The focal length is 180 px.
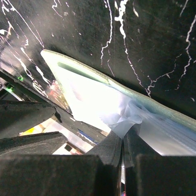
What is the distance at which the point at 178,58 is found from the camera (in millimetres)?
65

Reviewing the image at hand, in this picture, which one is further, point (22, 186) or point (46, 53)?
point (46, 53)

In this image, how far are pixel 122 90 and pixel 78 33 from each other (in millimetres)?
40

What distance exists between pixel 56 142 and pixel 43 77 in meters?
0.09

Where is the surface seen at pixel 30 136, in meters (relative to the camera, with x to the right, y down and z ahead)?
(-0.046, 0.027, 0.132)

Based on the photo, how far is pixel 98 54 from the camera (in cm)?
10.0

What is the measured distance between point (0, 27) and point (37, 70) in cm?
5.1

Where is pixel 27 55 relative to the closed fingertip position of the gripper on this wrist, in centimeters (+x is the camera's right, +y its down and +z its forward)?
(-8.8, -6.1, 3.4)

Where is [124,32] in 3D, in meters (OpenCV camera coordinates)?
(0.011, -0.028, 0.074)

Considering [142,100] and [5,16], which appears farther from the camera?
[5,16]

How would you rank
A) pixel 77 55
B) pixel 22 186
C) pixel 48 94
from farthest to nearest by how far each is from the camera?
pixel 48 94
pixel 77 55
pixel 22 186

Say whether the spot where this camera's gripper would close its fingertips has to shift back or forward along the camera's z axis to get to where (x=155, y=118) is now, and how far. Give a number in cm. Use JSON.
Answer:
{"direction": "back", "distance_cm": 4.7}

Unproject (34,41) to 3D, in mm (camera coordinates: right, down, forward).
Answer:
(-48, -43, 143)

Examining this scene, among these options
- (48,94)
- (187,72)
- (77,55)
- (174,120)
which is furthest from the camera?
(48,94)

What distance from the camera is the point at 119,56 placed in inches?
3.50

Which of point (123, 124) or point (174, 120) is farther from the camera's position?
point (123, 124)

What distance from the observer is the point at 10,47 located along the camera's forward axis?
7.65 inches

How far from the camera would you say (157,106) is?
95mm

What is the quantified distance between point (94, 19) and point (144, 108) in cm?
5.7

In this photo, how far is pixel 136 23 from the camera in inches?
2.62

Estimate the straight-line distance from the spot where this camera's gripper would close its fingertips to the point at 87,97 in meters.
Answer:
0.04

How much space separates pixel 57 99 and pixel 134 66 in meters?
0.18

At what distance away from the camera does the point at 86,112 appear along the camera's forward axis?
0.18 metres

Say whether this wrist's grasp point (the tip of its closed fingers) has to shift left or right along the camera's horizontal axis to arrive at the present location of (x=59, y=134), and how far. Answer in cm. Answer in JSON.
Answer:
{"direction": "left", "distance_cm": 5.1}

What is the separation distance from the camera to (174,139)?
3.98 inches

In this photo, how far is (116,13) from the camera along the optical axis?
69mm
